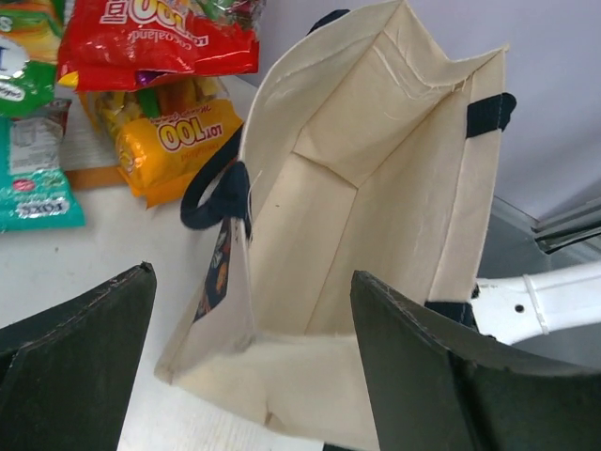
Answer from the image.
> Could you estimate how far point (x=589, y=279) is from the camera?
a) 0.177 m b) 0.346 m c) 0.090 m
b
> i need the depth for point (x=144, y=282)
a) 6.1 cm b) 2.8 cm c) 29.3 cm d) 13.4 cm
d
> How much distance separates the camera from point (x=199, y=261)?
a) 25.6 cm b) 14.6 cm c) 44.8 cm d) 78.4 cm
c
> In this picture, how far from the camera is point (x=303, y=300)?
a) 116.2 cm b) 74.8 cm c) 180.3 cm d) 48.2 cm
d
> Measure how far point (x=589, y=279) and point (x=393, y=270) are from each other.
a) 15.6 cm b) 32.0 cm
a
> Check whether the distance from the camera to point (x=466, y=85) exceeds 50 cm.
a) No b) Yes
a
